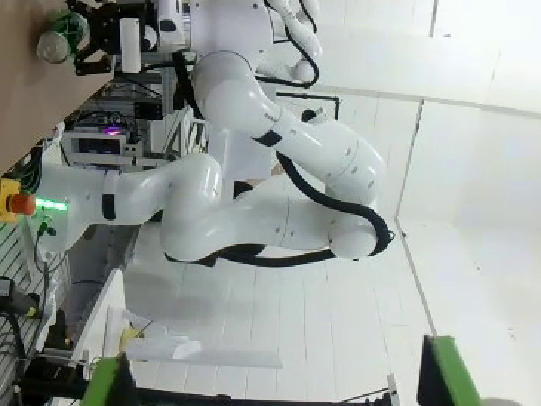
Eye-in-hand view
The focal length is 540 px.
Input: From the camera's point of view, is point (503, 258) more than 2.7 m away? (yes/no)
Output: yes
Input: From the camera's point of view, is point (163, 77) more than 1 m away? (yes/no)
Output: yes
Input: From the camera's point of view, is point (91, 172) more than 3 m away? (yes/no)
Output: no
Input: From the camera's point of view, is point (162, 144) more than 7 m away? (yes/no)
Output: no
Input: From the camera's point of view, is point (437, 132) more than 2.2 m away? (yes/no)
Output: yes
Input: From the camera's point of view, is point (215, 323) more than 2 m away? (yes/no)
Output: yes
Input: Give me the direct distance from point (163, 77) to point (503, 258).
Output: about 3.51 m
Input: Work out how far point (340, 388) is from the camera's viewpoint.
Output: about 3.26 m
